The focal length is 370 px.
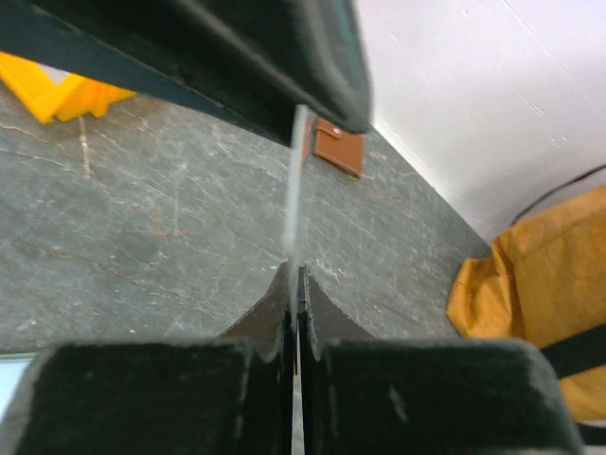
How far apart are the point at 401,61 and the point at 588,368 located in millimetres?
463

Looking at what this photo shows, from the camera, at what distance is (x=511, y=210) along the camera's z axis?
24.88 inches

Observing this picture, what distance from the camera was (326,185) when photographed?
48.4 cm

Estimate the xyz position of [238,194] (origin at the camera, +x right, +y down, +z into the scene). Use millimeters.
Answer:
(-68, -37, 399)

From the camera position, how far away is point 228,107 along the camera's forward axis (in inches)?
2.85

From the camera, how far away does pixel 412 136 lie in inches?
24.82

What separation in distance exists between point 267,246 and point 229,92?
12.70 inches

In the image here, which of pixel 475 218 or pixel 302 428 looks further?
pixel 475 218

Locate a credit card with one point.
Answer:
(294, 190)

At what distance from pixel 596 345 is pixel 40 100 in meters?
0.51

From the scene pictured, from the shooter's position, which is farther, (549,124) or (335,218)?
(549,124)

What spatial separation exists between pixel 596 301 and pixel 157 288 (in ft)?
1.32

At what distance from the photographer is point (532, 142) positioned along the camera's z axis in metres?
0.56

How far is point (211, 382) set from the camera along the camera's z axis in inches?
1.26

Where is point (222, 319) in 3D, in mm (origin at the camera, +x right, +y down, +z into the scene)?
(-70, 80, 327)

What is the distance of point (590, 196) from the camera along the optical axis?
1.354 ft

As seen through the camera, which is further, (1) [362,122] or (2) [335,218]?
(2) [335,218]

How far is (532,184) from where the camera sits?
0.59m
